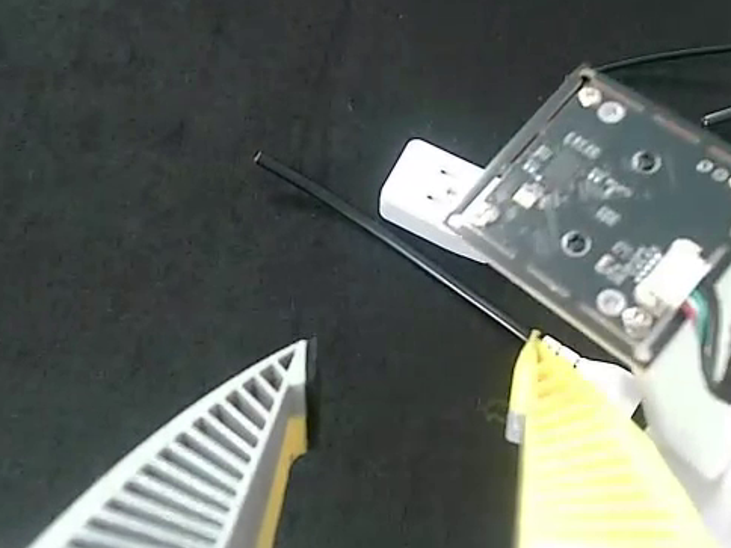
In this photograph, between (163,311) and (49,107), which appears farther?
(49,107)

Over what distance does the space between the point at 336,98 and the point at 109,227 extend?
0.106 meters

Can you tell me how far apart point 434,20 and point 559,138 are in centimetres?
18.3

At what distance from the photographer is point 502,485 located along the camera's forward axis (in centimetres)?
24.1

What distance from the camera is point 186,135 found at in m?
0.281

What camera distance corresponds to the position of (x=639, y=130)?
13.3 centimetres

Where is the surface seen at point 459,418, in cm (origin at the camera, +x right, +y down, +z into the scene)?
(3.4, 5.2, 24.8)

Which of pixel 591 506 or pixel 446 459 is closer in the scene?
pixel 591 506

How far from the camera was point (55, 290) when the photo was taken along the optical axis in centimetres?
26.1

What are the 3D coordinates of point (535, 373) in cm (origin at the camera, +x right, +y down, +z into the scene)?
(3.0, 1.8, 12.3)

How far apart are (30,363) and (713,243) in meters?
0.228

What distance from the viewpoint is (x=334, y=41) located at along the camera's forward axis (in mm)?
296

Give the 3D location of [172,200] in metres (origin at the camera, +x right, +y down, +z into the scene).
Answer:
(-0.077, -0.030, 0.273)

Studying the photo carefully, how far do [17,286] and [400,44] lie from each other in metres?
0.185

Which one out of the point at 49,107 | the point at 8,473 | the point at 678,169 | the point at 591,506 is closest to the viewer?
the point at 591,506

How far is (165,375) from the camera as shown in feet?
0.824

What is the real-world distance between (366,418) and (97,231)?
0.128 meters

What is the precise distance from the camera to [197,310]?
25.9 cm

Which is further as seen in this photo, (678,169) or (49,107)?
(49,107)

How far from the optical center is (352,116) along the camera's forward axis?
0.285 m

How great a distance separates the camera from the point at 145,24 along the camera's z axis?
29.8cm

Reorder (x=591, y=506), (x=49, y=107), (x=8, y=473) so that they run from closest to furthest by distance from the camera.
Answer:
(x=591, y=506) → (x=8, y=473) → (x=49, y=107)
